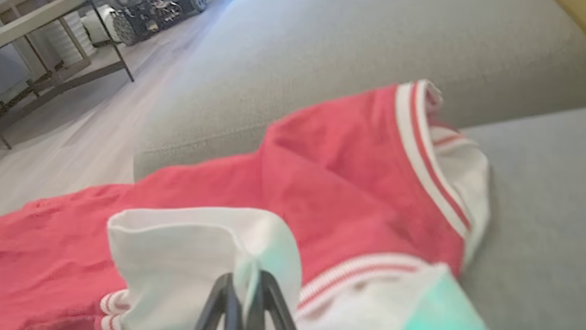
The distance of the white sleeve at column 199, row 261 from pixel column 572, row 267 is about 15.2 cm.
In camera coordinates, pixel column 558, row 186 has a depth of 22.1 cm.
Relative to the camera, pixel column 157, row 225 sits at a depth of 10.9 cm.
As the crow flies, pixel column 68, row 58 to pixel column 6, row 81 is 67.8 cm.
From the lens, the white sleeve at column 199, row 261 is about 11.1 cm away.
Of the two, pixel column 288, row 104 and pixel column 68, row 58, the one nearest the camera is pixel column 288, row 104.
